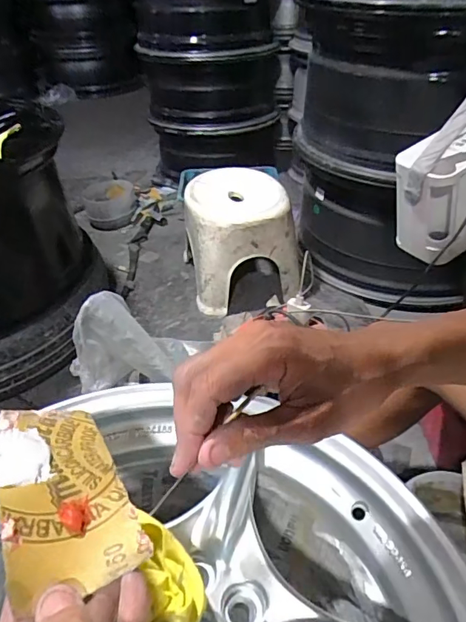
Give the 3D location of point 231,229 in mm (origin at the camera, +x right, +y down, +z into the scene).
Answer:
(-3, -161, 920)

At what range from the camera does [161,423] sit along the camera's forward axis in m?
0.43

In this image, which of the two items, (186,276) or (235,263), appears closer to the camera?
(235,263)

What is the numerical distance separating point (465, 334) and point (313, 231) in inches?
31.79

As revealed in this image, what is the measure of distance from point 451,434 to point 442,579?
34.2cm

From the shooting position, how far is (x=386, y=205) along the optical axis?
0.90m

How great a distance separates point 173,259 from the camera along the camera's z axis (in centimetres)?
121.7

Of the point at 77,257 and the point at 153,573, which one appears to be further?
the point at 77,257

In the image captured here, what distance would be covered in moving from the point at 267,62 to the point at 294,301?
2.762 feet

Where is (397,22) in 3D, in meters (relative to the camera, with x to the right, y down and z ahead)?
(0.250, -0.440, 0.687)

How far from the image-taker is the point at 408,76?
74.8 cm

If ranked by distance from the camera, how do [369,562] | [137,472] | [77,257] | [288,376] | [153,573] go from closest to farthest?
[288,376], [153,573], [369,562], [137,472], [77,257]

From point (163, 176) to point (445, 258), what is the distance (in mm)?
985

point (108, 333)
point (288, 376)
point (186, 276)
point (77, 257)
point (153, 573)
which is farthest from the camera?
point (186, 276)

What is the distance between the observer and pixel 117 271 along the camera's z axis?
1155 mm

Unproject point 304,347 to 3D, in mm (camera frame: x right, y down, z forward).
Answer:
(42, 21, 269)

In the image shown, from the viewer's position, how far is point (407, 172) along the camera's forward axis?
0.63 metres

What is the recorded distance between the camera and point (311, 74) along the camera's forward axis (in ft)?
3.03

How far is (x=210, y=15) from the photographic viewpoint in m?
1.09

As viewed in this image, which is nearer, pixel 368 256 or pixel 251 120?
pixel 368 256

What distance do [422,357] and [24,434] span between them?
24.4 cm

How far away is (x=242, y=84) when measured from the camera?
4.078ft

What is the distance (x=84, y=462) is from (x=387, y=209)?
0.80 meters
